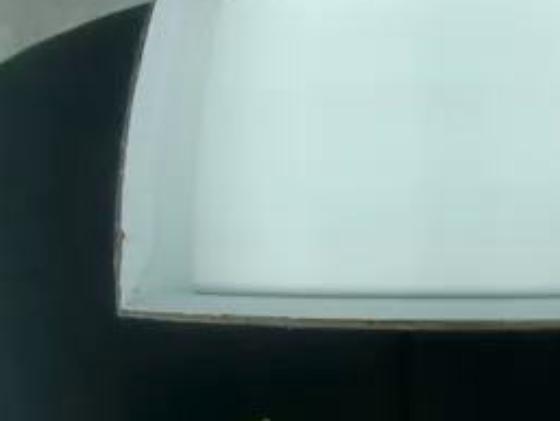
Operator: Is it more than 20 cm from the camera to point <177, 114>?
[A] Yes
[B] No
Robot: A
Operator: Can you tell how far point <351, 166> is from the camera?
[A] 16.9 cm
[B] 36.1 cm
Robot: B
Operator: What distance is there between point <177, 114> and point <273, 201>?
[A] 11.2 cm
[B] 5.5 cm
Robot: A
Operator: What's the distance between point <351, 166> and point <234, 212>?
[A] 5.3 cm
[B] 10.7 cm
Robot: B
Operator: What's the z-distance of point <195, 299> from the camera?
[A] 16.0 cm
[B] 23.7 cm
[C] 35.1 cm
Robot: C
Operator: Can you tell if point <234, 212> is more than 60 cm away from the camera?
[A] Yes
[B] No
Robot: B
